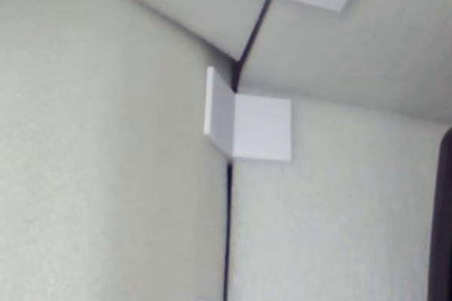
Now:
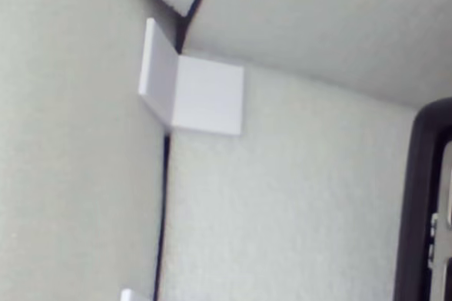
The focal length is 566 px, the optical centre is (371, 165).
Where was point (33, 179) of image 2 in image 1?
[124, 214]
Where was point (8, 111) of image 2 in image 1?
[102, 160]
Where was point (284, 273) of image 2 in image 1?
[335, 282]
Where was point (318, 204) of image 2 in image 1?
[363, 218]
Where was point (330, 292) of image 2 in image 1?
[377, 297]
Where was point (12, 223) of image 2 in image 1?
[110, 252]
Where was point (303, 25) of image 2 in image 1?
[340, 60]
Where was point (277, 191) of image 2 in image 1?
[325, 209]
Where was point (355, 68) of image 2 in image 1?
[390, 93]
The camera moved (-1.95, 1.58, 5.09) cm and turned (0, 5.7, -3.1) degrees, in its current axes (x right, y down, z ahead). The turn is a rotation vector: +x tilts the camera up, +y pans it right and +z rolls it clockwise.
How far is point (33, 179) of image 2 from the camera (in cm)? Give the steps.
Match in image 1: (124, 214)
Lens distortion: too large to triangulate
Depth by eye ≈ 31.8 cm
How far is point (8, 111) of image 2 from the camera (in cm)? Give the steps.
Match in image 1: (102, 160)
Lens distortion: too large to triangulate
Depth by eye ≈ 31.4 cm
